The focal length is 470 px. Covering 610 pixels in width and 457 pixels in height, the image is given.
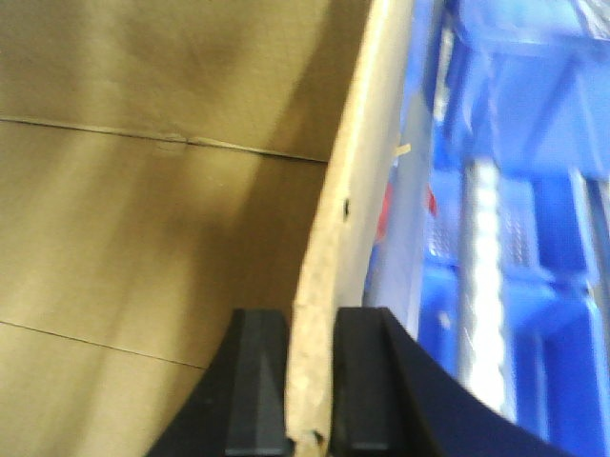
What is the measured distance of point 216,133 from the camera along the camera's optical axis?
1.103ft

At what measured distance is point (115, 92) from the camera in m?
0.317

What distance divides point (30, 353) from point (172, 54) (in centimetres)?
19.9

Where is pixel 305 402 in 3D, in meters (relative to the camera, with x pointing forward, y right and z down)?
(0.086, 0.000, 0.034)

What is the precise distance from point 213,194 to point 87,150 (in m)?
0.107

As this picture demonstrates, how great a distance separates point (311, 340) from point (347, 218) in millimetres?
31

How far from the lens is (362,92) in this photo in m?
0.116

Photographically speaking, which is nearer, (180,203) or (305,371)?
(305,371)

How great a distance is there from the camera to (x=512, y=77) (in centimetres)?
45.5

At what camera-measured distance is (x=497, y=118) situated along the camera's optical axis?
496mm

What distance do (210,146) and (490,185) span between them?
33.6cm

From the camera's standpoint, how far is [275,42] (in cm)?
25.3

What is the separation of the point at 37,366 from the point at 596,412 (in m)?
0.655

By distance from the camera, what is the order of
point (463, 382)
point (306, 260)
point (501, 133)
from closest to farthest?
1. point (306, 260)
2. point (463, 382)
3. point (501, 133)

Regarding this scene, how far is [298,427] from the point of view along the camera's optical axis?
82 mm

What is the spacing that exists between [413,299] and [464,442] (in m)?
0.396

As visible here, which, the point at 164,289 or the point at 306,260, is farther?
the point at 164,289

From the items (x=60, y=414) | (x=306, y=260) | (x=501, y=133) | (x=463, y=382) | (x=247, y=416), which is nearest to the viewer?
(x=247, y=416)

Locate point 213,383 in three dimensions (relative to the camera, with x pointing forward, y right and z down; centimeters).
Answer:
(8.5, -1.6, 3.1)

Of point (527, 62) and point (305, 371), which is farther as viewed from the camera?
point (527, 62)

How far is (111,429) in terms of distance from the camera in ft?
0.871

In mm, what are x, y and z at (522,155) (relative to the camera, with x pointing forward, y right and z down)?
(527, 242, -64)

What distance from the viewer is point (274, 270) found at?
0.994 feet
